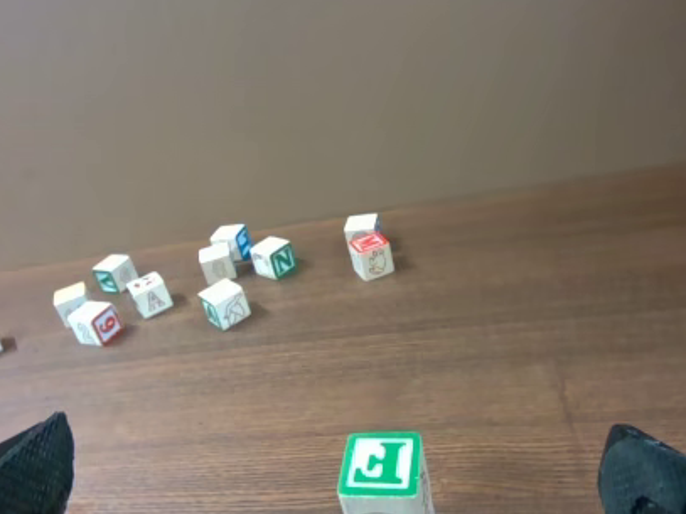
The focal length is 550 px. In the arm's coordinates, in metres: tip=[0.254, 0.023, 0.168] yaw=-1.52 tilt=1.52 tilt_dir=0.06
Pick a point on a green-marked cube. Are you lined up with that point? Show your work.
Green-marked cube: pixel (385, 486)
Spot straight below the gripper: below the image
Offset right in the image ≈ -0.002 m
Offset up in the image ≈ 0.067 m
Image right, in the arm's axes = (cos(yaw), sin(yaw)) = (cos(-1.52), sin(-1.52)) = (0.051, -0.999)
Image up, in the arm's axes = (-sin(yaw), cos(yaw)) = (0.999, 0.051)
Move = offset right × image right + offset up × image up = -0.002 × (0.051, -0.999) + 0.067 × (0.999, 0.051) = (0.067, 0.005) m
New position = tip + move = (0.254, 0.023) + (0.067, 0.005) = (0.321, 0.028) m
Distance to move = √(0.067² + 0.005²) = 0.067 m
Lined up (within 0.02 m)? 0.067 ≥ 0.02, so no
